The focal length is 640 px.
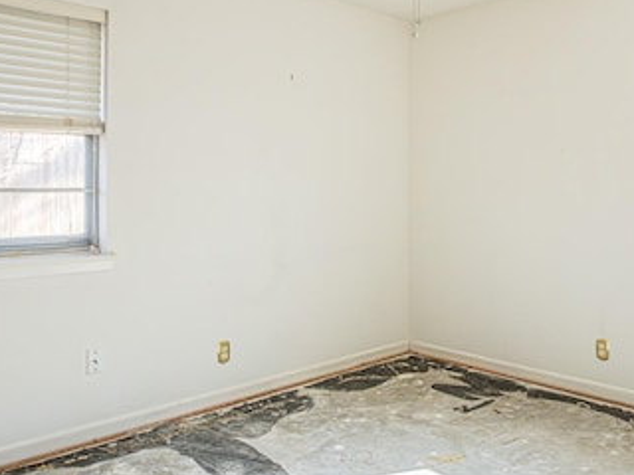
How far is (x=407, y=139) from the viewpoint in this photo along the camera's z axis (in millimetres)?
4653

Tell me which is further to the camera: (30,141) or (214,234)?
(214,234)

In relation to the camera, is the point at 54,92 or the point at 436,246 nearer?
the point at 54,92

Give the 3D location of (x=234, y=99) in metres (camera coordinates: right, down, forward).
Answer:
(-0.46, -0.79, 3.67)

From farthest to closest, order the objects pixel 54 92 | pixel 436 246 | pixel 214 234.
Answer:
pixel 436 246
pixel 214 234
pixel 54 92

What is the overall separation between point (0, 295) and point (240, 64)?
1720 millimetres

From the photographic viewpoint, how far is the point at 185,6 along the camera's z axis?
11.2 ft

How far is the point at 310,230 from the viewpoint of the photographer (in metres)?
4.12

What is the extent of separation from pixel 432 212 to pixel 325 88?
1.19 m

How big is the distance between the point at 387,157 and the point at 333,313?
1173mm

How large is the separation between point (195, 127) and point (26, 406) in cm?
156

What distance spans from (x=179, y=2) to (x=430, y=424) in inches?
101

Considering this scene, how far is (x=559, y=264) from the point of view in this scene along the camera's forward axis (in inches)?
150

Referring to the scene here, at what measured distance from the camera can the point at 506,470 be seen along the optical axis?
279 centimetres

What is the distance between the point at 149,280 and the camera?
11.2 ft

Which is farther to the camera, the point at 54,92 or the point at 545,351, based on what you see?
the point at 545,351

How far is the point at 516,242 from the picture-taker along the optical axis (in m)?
4.03

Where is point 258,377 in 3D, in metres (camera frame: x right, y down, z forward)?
(-0.33, 0.81, 3.89)

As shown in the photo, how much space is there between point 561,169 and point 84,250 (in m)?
2.70

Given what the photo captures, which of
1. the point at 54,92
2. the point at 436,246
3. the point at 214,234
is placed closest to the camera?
the point at 54,92

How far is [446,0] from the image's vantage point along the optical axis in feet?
13.3

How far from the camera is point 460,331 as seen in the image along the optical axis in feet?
14.5

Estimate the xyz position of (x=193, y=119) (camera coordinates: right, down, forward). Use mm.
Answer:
(-662, -645, 3504)
